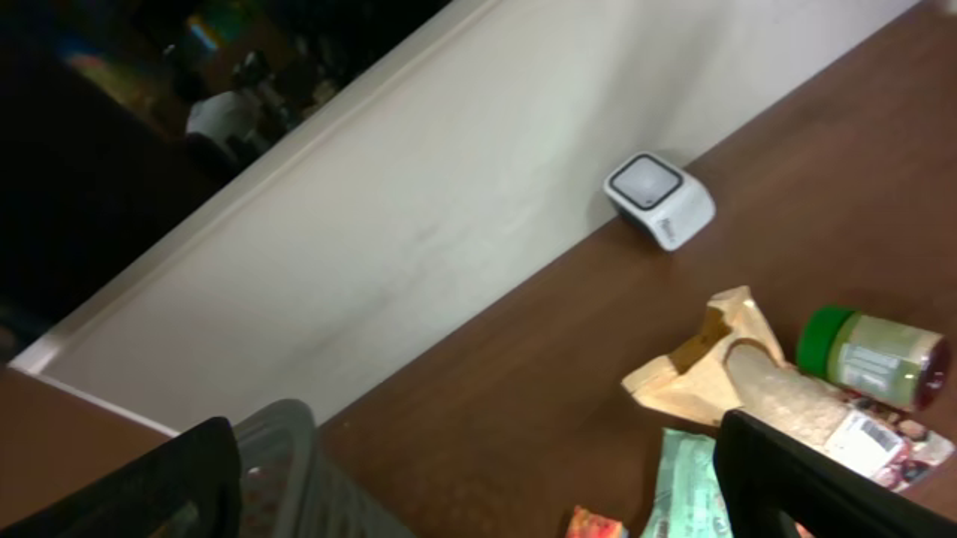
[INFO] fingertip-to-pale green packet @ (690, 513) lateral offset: right 17.4 centimeters
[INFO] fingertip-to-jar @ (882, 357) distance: 41.7 centimeters
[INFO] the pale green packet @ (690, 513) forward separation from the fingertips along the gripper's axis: 19.8 centimeters
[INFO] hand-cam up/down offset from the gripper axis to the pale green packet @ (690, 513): down 28.3 centimeters
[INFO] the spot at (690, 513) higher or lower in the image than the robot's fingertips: lower
